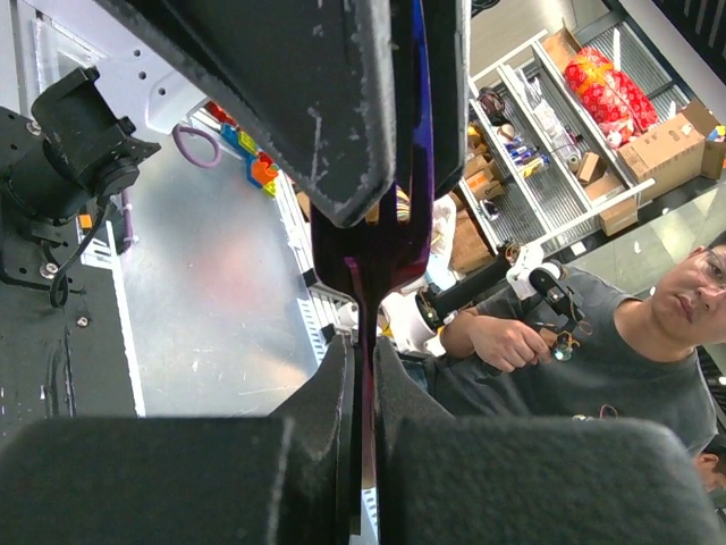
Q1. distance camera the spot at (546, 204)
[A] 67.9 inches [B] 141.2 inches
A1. B

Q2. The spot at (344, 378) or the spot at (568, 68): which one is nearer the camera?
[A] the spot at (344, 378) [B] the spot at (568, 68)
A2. A

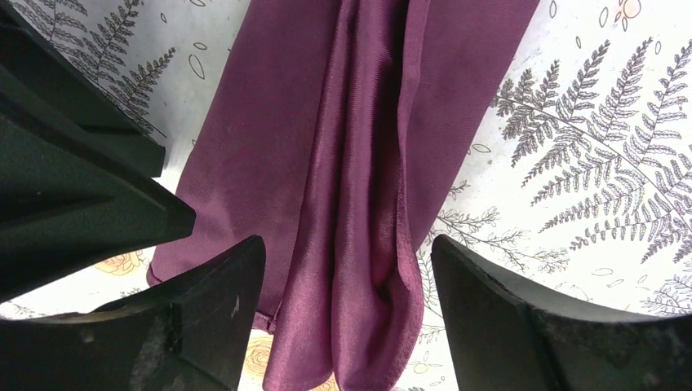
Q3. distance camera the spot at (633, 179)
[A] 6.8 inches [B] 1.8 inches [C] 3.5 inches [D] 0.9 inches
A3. A

